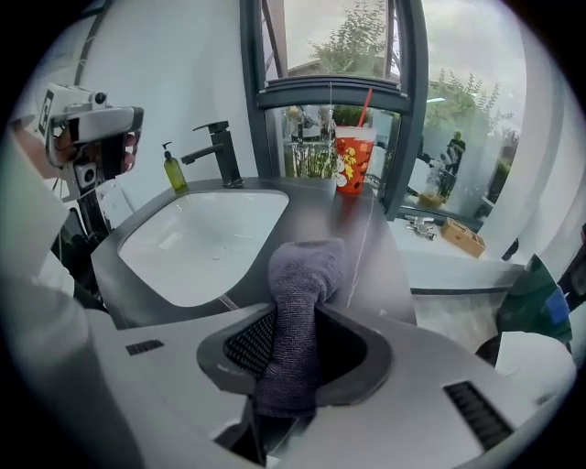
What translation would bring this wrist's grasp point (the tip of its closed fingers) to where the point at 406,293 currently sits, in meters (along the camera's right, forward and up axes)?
(0.131, 0.018, -0.011)

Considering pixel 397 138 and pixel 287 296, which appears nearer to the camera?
pixel 287 296

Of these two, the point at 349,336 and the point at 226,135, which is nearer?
the point at 349,336

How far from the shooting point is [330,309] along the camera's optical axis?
91 mm

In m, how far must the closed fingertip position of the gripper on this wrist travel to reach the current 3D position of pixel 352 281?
0.080

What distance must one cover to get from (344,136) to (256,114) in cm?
62.5

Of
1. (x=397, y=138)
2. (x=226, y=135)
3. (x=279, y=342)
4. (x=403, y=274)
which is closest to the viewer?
(x=279, y=342)

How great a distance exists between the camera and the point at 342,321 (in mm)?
72

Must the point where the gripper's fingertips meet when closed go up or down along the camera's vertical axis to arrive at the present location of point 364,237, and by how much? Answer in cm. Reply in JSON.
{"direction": "up", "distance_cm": 5.1}

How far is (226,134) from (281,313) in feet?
1.395

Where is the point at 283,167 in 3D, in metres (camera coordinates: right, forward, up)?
(-0.085, 0.911, 0.485)

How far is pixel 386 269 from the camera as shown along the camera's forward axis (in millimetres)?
151

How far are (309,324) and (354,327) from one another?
3.5cm

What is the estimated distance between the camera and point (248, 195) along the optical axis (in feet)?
1.084

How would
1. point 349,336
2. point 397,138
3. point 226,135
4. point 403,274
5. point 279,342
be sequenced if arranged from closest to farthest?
point 349,336
point 279,342
point 403,274
point 226,135
point 397,138

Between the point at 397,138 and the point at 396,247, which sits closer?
the point at 396,247

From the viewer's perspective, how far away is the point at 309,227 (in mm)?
216

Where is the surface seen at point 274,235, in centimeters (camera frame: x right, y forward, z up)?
(-3.2, 20.5, 0.0)

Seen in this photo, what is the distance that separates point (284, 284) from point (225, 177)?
0.390 metres

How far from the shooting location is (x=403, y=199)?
2.098ft

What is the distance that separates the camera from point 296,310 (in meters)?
0.095

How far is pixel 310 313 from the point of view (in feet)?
0.307

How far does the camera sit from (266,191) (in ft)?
1.088

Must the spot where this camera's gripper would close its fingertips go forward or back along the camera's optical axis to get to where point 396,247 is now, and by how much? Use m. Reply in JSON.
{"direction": "forward", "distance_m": 0.069}

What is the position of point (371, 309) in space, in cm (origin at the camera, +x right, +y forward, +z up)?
(8.0, 12.6, -7.8)

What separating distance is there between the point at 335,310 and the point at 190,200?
1.554ft

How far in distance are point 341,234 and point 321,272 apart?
4.18 inches
